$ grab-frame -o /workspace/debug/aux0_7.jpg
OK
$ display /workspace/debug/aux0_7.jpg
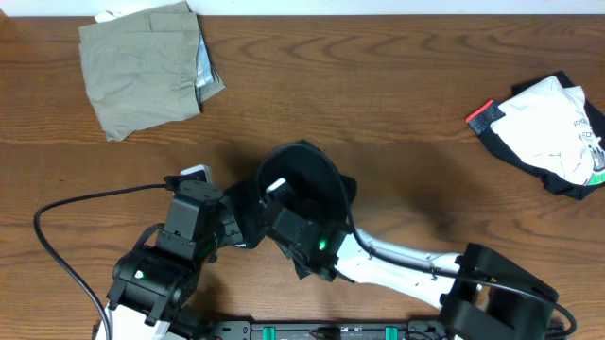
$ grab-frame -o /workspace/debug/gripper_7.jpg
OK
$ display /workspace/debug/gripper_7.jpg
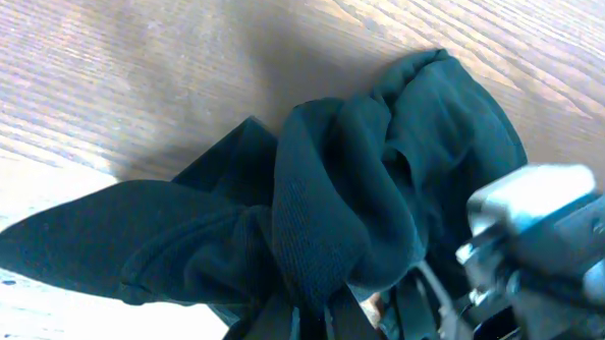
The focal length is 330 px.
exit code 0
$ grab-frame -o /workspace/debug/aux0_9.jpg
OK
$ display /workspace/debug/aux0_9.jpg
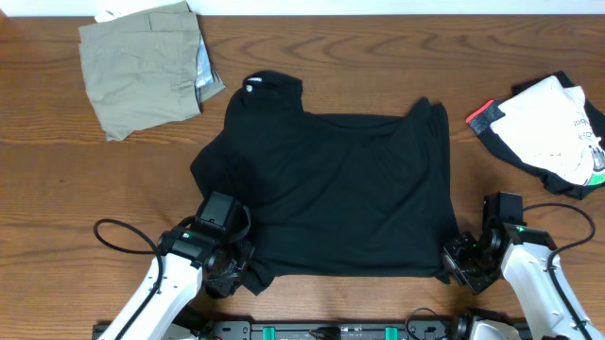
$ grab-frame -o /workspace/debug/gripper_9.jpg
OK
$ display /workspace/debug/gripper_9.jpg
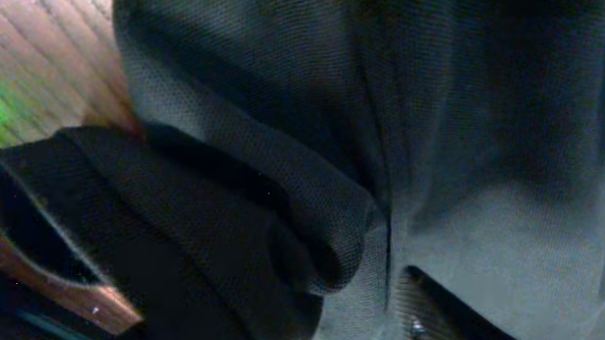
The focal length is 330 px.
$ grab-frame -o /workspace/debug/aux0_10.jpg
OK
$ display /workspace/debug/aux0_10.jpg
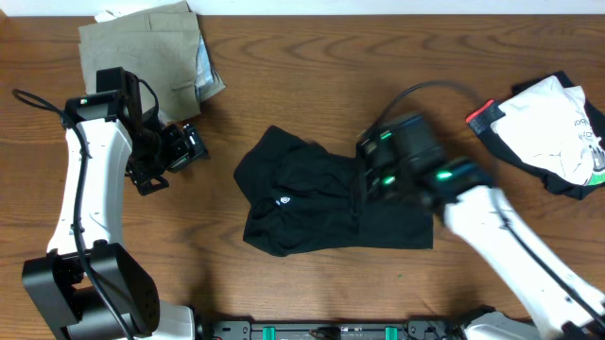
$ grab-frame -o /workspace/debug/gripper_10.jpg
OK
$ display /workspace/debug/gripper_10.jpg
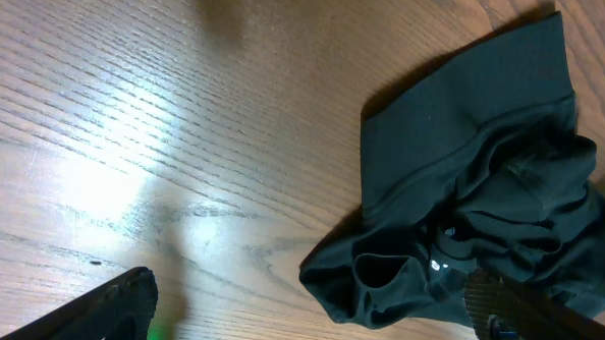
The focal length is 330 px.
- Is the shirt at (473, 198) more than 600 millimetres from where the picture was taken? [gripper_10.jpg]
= no
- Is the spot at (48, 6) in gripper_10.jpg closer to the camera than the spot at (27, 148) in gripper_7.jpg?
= yes
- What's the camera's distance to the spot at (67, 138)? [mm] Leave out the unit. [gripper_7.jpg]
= 226
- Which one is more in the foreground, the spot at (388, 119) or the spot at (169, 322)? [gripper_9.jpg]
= spot at (169, 322)
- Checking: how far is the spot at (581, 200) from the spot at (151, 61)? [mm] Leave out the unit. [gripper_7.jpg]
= 264
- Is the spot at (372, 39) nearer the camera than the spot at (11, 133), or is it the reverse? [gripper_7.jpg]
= spot at (11, 133)
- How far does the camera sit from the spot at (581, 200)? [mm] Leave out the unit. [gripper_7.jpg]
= 112
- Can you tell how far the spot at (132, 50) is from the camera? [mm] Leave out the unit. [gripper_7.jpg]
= 242
